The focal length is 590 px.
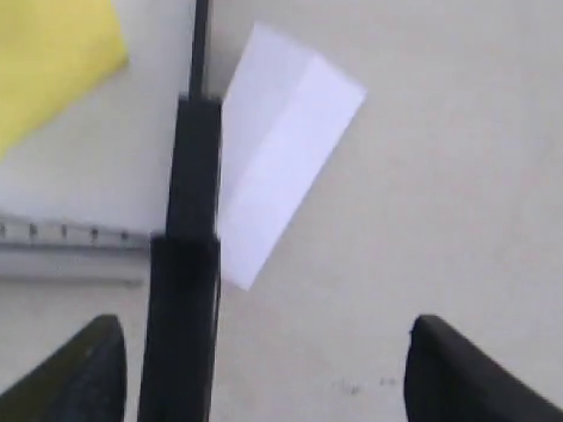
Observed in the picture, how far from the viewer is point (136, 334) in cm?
23.5

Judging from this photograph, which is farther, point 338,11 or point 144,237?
point 338,11

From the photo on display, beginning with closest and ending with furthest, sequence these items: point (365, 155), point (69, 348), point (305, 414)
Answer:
point (69, 348) → point (305, 414) → point (365, 155)

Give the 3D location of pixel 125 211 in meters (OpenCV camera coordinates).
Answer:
(-0.056, 0.000, 0.210)

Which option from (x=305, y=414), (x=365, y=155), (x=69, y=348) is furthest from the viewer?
(x=365, y=155)

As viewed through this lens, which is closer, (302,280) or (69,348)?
(69,348)

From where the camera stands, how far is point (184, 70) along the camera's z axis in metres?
0.225

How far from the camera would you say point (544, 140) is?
268mm

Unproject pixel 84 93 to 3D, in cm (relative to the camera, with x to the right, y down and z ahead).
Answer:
(-7.3, -4.4, 21.7)

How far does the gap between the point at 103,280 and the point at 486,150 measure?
17.4 cm

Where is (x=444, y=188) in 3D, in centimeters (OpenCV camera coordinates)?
(7.1, -1.0, 25.9)

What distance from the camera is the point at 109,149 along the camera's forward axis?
21.6 cm

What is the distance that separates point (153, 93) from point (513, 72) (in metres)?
0.167

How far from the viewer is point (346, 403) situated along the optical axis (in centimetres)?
23.3

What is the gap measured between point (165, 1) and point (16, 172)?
3.43 inches

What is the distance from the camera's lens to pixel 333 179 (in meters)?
0.257

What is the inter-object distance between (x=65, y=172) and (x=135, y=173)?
2.5 cm

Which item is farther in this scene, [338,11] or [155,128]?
[338,11]

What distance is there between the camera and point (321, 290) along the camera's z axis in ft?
0.802

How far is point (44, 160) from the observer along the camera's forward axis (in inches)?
8.38

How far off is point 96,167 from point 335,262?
0.340 feet

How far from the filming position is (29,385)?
88 mm
